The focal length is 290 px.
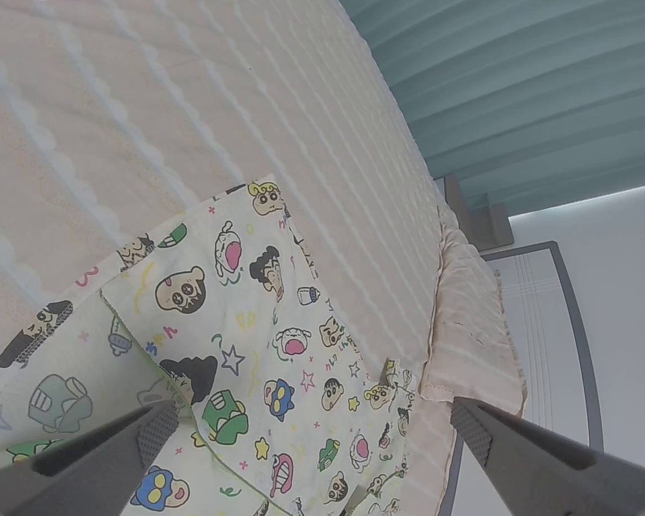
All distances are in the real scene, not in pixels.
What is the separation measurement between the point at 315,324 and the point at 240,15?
19.75 inches

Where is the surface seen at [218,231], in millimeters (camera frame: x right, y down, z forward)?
(-105, -27, 279)

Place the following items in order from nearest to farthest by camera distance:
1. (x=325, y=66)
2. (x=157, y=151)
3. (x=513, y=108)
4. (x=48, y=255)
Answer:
1. (x=48, y=255)
2. (x=157, y=151)
3. (x=325, y=66)
4. (x=513, y=108)

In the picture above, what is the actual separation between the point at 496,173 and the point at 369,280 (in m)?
1.334

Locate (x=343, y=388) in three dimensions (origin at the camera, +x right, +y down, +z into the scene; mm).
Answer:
(30, 183, 385)

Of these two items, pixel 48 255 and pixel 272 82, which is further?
pixel 272 82

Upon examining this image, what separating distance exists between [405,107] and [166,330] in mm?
1427

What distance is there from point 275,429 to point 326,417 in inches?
3.53

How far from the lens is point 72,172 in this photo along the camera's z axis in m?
0.177

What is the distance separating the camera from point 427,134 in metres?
1.338

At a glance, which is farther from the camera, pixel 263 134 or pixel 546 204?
pixel 546 204

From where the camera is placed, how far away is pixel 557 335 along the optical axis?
838mm

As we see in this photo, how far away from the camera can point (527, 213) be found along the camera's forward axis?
4.658ft

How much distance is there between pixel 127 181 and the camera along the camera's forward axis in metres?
0.214

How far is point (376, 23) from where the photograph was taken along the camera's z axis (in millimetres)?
1052

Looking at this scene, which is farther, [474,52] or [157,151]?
[474,52]

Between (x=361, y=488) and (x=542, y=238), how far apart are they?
1.424m

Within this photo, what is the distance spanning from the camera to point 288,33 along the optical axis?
19.24 inches

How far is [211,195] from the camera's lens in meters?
0.284

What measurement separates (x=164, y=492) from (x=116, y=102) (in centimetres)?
34.6

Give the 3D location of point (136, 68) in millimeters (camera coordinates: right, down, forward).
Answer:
(-190, -197, 230)

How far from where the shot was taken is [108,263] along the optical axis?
0.622ft

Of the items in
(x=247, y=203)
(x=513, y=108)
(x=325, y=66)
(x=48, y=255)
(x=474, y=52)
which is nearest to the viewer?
(x=48, y=255)
